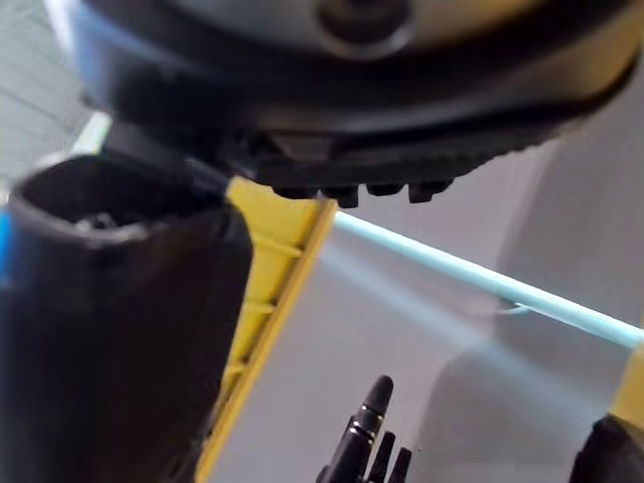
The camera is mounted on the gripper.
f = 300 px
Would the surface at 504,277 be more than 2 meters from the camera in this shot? no
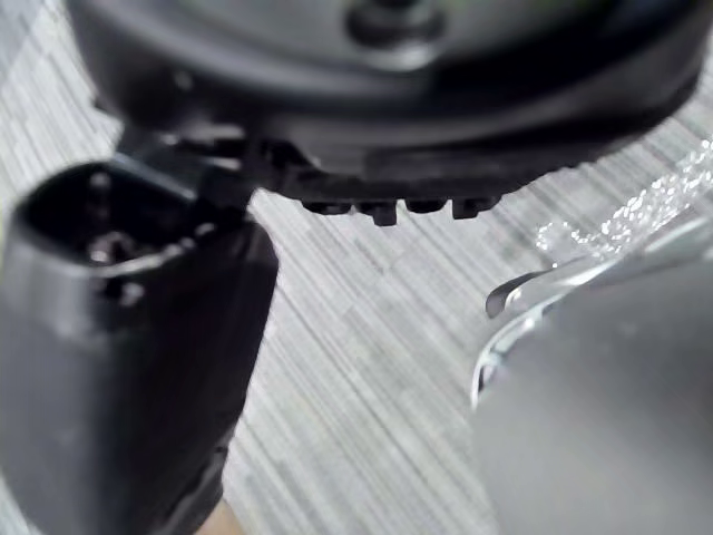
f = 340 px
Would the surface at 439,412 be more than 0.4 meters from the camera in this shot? yes
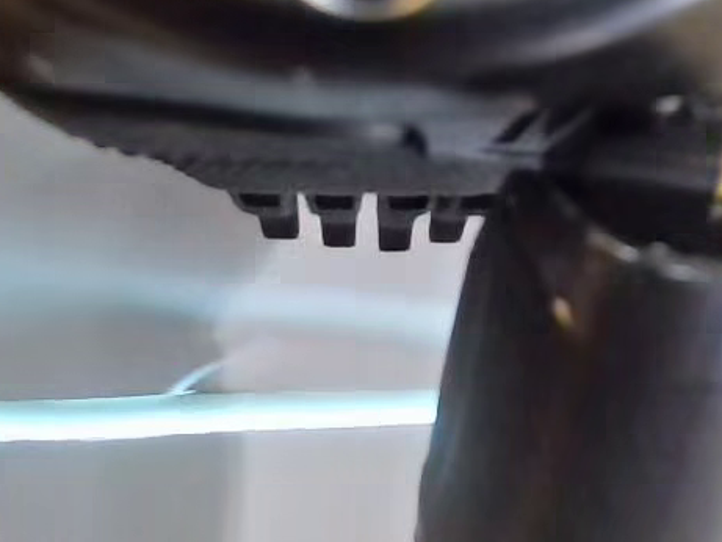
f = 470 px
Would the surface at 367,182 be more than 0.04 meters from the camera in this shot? yes
